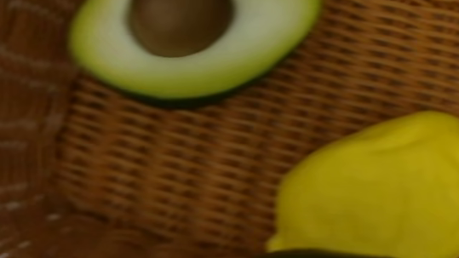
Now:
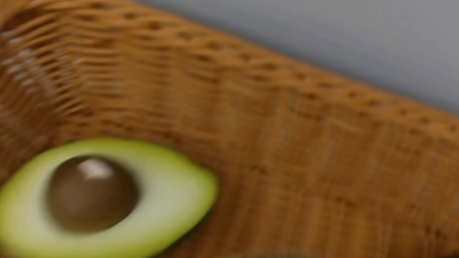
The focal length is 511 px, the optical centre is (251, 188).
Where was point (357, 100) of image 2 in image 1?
out of view
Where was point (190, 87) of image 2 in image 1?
out of view
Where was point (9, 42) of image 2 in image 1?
out of view
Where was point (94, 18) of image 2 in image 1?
out of view
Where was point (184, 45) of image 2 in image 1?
out of view
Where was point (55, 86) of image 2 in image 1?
out of view
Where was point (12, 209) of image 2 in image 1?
[94, 32]
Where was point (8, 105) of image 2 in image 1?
out of view
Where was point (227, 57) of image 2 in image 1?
out of view
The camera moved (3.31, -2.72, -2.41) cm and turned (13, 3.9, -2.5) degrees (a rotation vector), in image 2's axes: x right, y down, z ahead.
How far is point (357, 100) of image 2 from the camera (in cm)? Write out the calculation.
Same point in image 1: out of view, so can't triangulate
Depth ≈ 25.6 cm
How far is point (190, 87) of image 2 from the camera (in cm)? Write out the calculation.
Same point in image 1: out of view, so can't triangulate
Depth ≈ 27.4 cm
